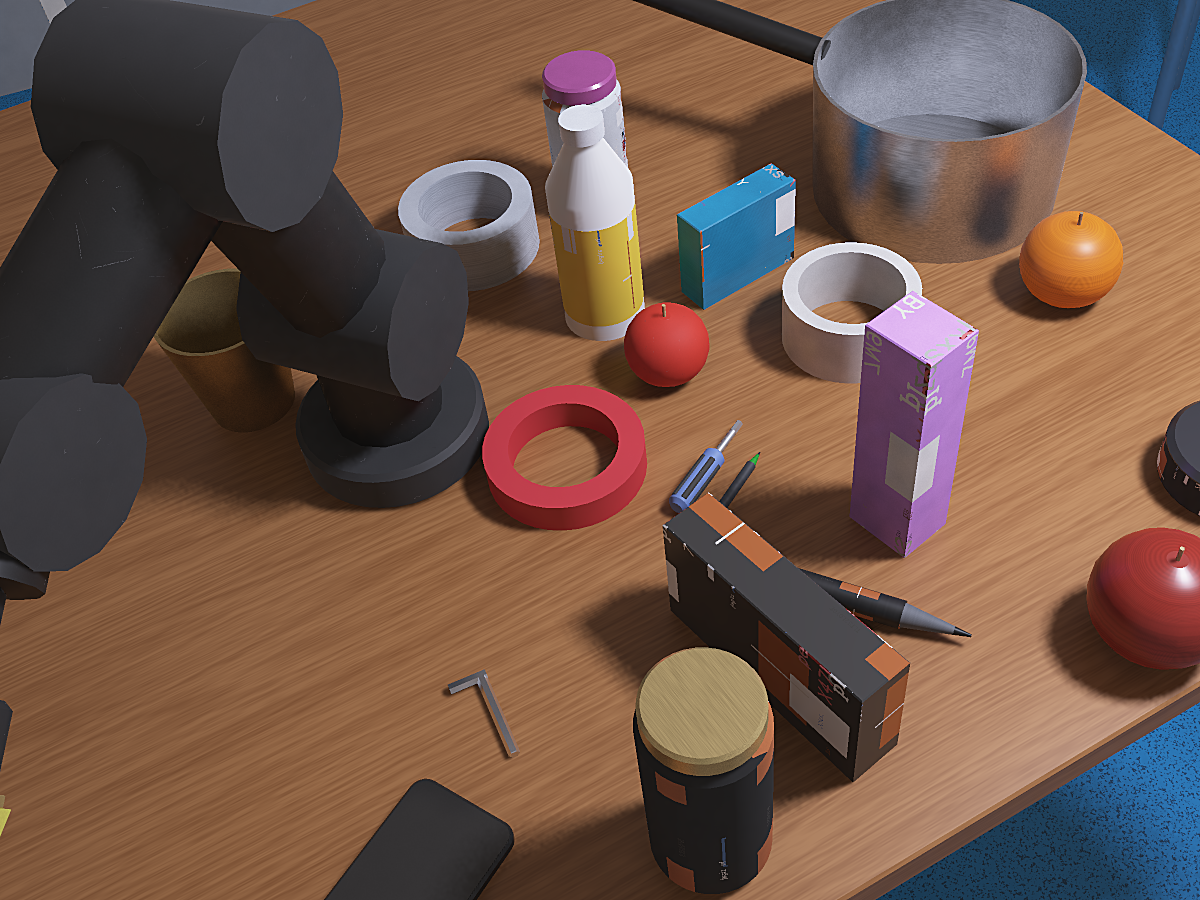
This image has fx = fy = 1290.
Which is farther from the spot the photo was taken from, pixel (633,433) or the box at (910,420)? pixel (633,433)
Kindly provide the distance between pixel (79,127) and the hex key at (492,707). 39.0 centimeters
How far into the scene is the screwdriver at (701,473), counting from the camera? 86.0 centimeters
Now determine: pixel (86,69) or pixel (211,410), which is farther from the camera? pixel (211,410)
